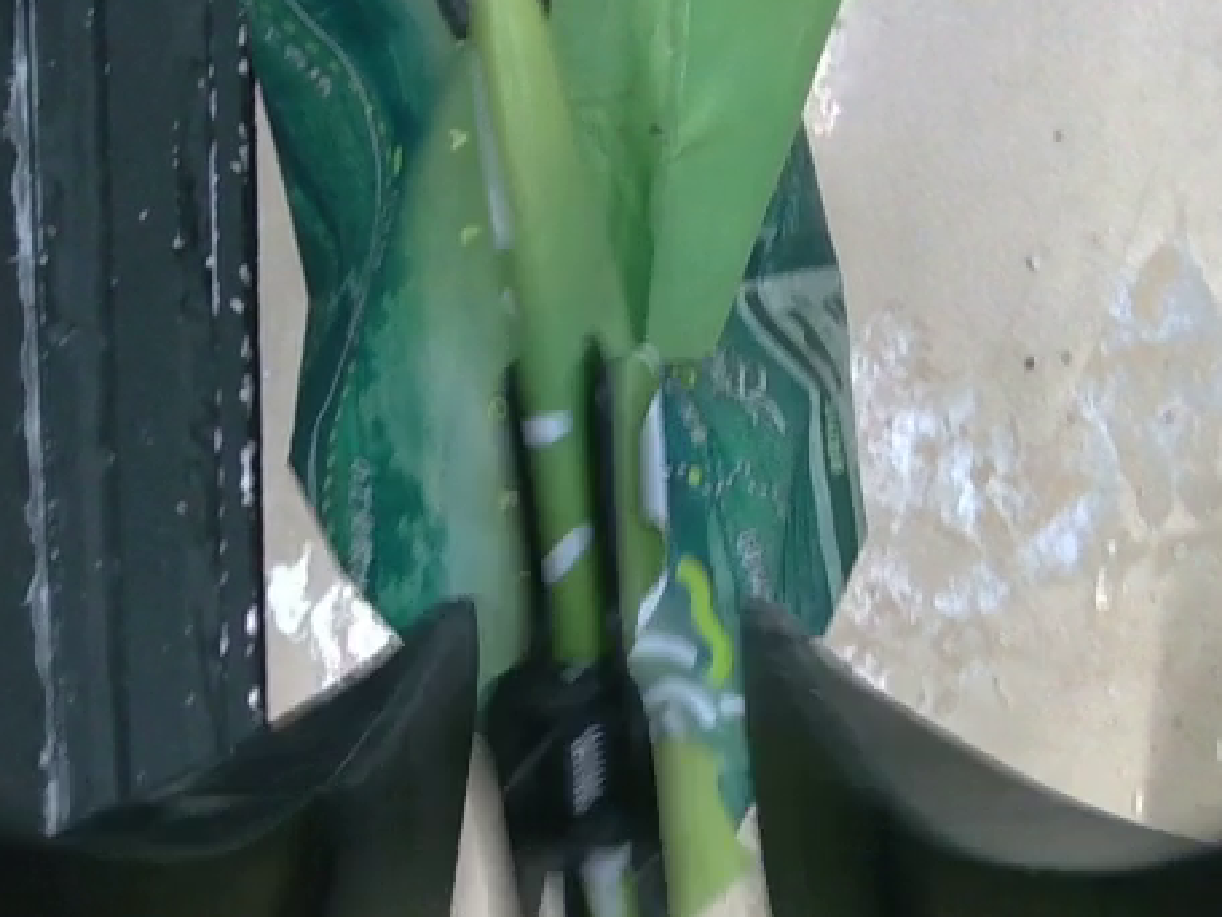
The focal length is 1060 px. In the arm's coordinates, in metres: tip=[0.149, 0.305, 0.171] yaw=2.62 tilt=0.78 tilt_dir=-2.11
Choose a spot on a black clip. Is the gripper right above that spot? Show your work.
Black clip: at (561, 725)
Spot straight below the gripper: (606, 606)
Error right in the image ≈ -0.006 m
Error up in the image ≈ -0.015 m
Image right, in the arm's axes = (cos(yaw), sin(yaw)) = (cos(2.62), sin(2.62)) = (-0.867, 0.498)
Image up, in the arm's axes = (-sin(yaw), cos(yaw)) = (-0.498, -0.867)
Move = error right × image right + error up × image up = -0.006 × (-0.867, 0.498) + (-0.015) × (-0.498, -0.867) = (0.013, 0.010) m
New position = tip + move = (0.149, 0.305) + (0.013, 0.010) = (0.162, 0.315) m
Distance to move = √(0.013² + 0.010²) = 0.016 m
Lined up (within 0.02 m)? 0.016 < 0.02, so yes
